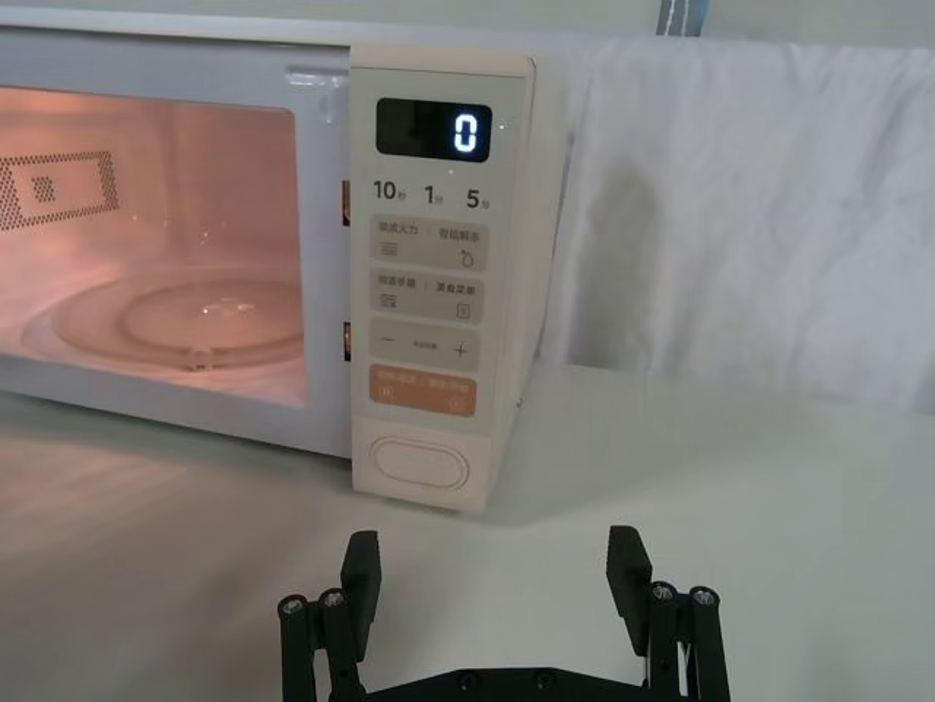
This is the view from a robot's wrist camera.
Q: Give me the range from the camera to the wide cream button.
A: Around 326 mm.
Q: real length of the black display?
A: Around 51 mm.
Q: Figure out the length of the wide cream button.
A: Around 58 mm.
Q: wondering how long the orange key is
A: Around 58 mm.
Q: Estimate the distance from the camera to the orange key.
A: Around 305 mm.
